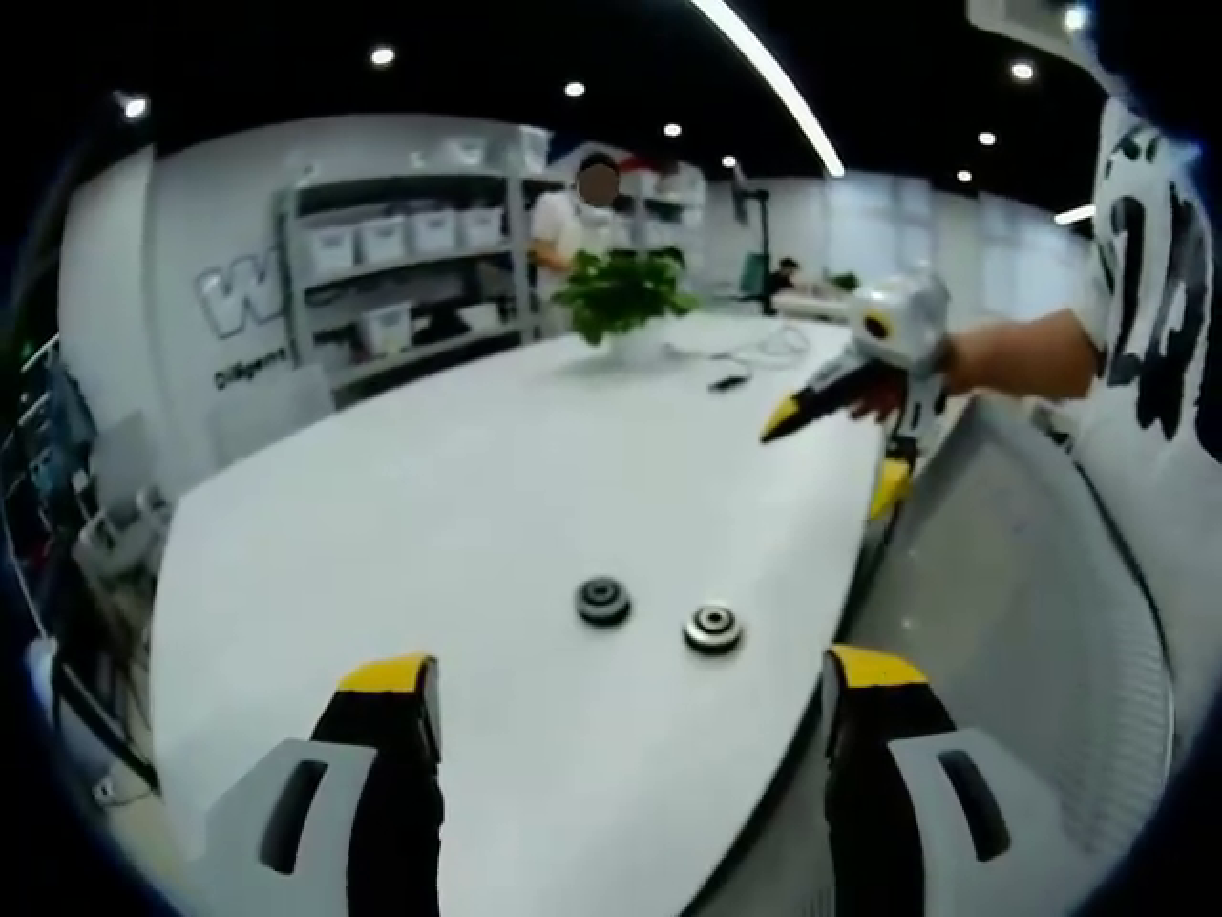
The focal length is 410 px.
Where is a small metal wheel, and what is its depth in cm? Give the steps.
Location: (604, 602)
Edges: (575, 601), (629, 601)
Apparent size = 629 - 575 = 54 px
True size: about 4.1 cm
Distance = focal length * true size / apparent size = 410 * 4.1 / 54 = 31.1 cm
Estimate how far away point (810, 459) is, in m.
0.514
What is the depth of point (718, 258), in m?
4.483
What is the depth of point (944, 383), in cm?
24.4
